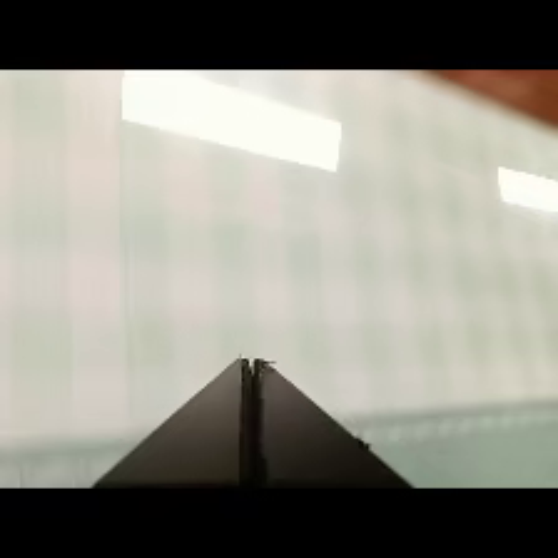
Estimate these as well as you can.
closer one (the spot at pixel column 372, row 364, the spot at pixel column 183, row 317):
The spot at pixel column 183, row 317
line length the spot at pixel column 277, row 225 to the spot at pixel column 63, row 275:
197 millimetres
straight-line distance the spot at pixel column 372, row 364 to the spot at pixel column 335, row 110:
262 millimetres
